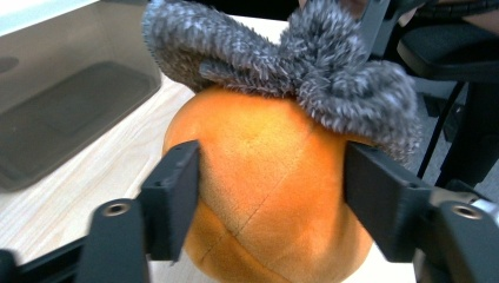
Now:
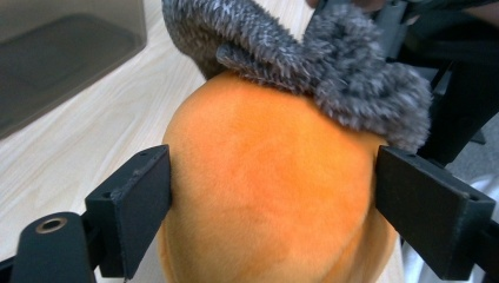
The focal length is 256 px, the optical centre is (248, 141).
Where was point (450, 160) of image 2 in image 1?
[479, 180]
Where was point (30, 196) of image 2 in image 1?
[54, 238]
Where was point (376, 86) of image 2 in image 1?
moved
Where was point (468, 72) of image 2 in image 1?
[486, 90]
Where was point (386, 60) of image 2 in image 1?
moved
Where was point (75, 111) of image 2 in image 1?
[97, 154]
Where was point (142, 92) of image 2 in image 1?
[157, 132]
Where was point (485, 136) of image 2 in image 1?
out of view
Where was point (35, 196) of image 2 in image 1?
[60, 238]
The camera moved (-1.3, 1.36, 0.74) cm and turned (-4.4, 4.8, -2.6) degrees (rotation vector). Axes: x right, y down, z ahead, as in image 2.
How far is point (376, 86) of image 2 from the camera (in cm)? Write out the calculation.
In image 1: it moved, so can't triangulate
Depth by eye ≈ 9.5 cm
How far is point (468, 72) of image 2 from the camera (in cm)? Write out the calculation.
In image 1: (486, 90)
Lens distortion: small
With the camera's turn undone = (486, 90) rotated by (4.4, -4.8, 2.6) degrees = (454, 83)
Parallax in x = 454 − 468 = -14 px
Pixels from centre = 454 − 248 = 206 px
Depth = (focal length × move right − pixels from centre × move ahead) ÷ parallax = (256 × (-1.3) − 206 × 0.74) ÷ (-14) = (-332.8 − 152.44) ÷ (-14) = -485.24 ÷ (-14) = 34.7 cm
